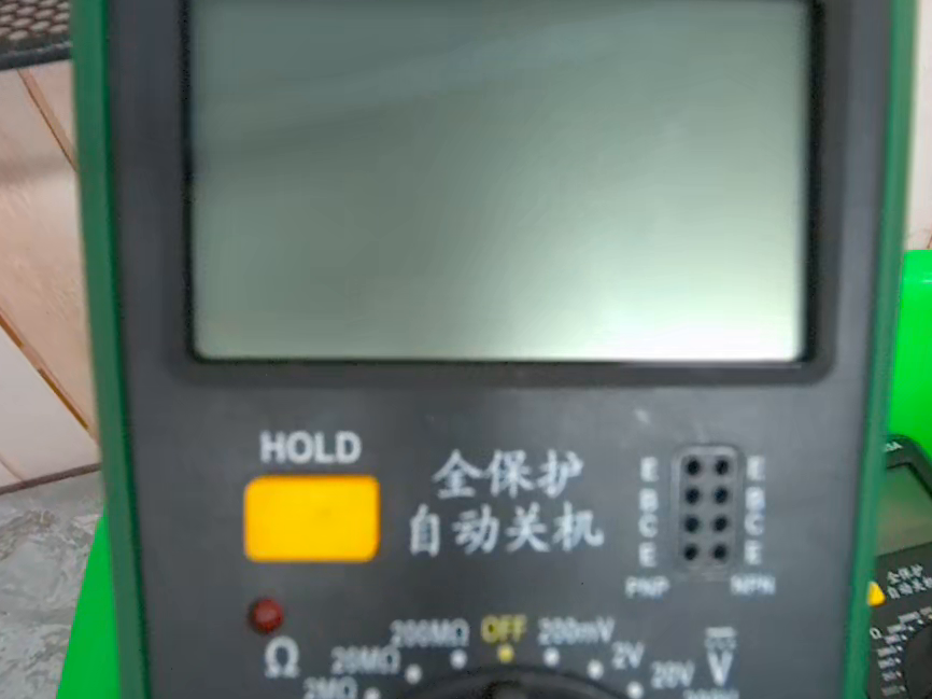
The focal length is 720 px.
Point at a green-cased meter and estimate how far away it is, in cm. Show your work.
Pixel: (498, 63)
Edge pixels: (99, 408), (882, 411)
Span in pixels = sqrt((882 - 99)^2 + (411 - 408)^2) = 783 px
Actual span: about 7.9 cm
Depth = focal length * actual span / span in pixels = 720 * 7.9 / 783 = 7.3 cm
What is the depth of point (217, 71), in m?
0.07
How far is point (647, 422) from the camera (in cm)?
7.4
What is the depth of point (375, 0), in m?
0.07
